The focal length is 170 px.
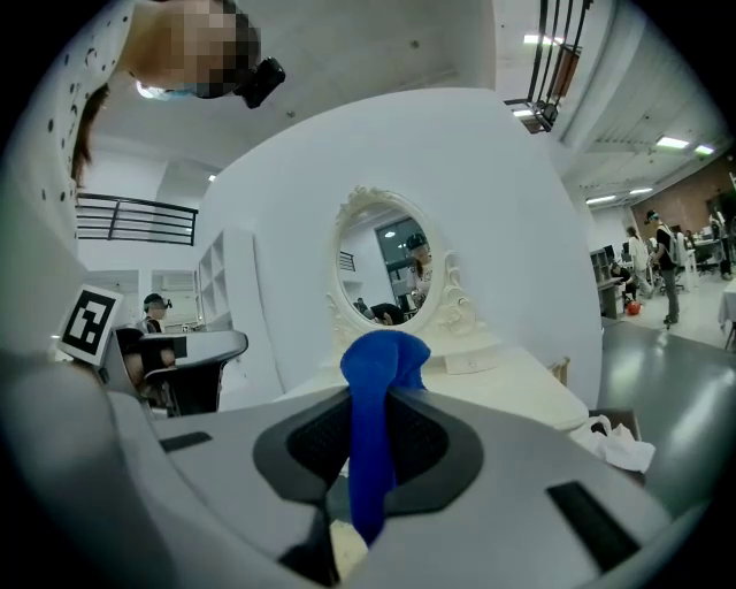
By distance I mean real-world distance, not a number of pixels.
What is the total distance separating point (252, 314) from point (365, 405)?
129.7cm

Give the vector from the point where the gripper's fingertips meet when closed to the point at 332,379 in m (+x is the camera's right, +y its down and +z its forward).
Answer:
(-0.164, 0.303, 0.604)

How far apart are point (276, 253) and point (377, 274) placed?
0.740m

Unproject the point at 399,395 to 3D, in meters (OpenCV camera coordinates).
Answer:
(0.015, 0.054, 0.088)

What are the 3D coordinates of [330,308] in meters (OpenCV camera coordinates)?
(-0.202, 0.054, 0.835)

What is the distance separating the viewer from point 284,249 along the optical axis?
100.4 cm

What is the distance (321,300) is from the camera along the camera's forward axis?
88.0cm

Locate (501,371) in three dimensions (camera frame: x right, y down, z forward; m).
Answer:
(0.395, 0.222, 0.430)

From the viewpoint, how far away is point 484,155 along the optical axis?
0.526m

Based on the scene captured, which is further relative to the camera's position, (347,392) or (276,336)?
(276,336)

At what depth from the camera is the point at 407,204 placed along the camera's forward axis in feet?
2.151

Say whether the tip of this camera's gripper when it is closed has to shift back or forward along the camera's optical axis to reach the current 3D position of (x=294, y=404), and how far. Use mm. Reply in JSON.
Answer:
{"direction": "back", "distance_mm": 32}

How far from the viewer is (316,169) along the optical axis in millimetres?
871

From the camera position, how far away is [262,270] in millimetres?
1133

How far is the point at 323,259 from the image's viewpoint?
2.828 feet

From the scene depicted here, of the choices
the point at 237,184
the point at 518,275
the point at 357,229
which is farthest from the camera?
the point at 237,184

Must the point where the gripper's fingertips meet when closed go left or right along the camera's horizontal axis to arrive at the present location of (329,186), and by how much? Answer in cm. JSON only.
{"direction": "left", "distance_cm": 22.2}

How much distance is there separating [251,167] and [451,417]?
2193 mm

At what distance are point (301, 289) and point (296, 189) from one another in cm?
65.2

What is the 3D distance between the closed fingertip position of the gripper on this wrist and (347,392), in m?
0.014

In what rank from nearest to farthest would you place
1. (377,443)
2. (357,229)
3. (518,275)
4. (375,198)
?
(377,443), (518,275), (375,198), (357,229)

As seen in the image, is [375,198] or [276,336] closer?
[375,198]

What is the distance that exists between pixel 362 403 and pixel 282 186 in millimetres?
1398

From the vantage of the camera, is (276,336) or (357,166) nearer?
(357,166)

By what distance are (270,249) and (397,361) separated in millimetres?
1267

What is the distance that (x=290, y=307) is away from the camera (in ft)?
3.290

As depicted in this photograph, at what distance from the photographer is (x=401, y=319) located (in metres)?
0.720
